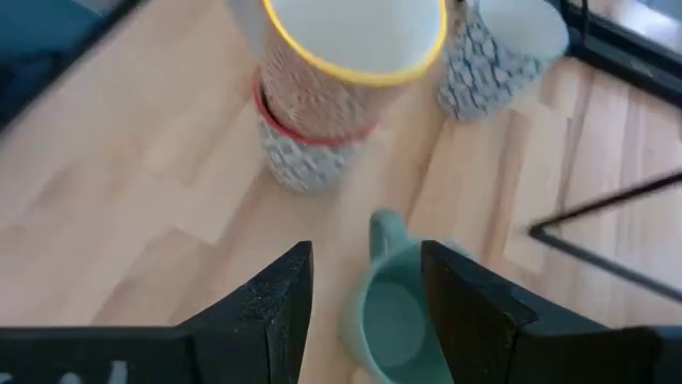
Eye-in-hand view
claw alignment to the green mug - 2.9 centimeters right; 14.4 centimeters down.
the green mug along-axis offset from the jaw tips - 12.3 centimeters.
